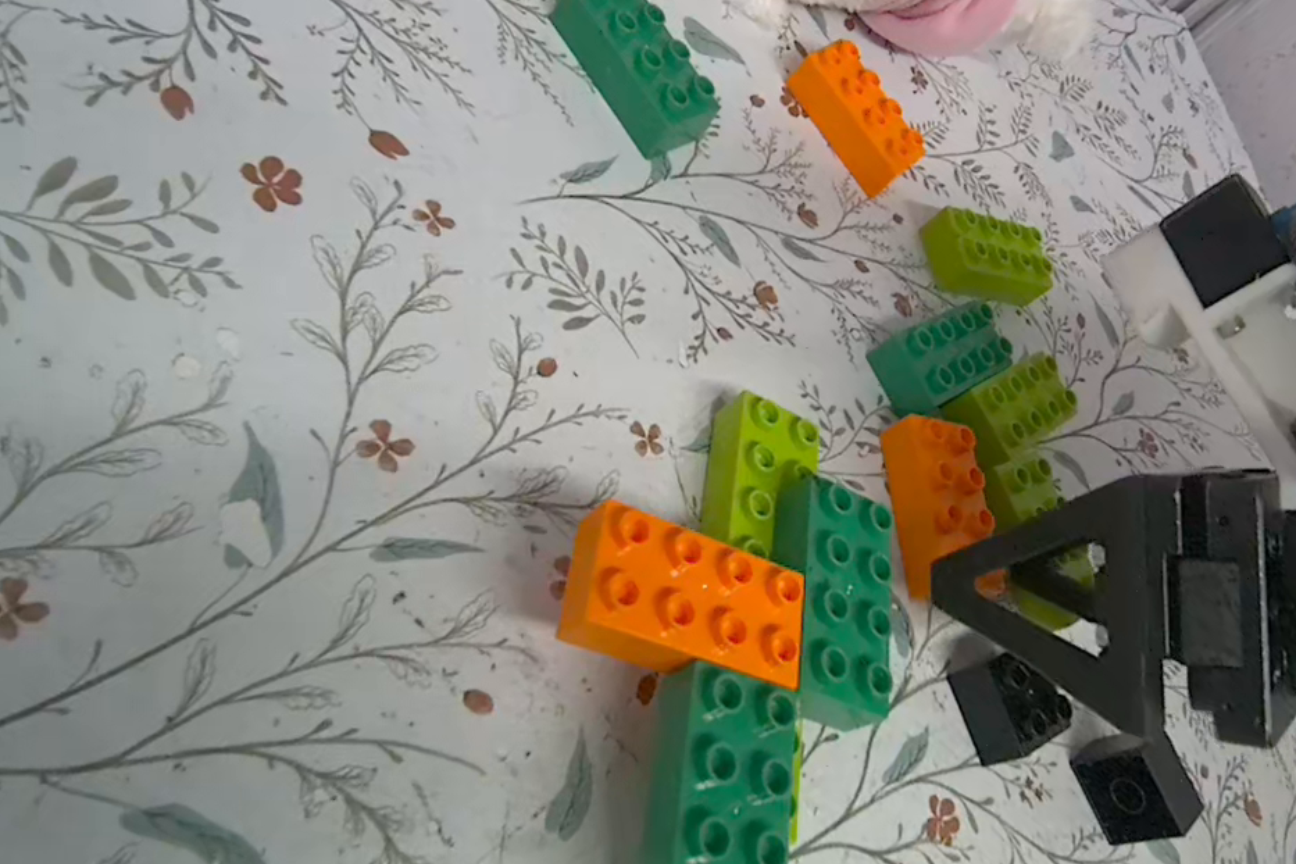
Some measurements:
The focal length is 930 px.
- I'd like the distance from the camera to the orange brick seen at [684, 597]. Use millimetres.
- 241 millimetres.
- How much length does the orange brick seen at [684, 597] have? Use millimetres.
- 67 millimetres.
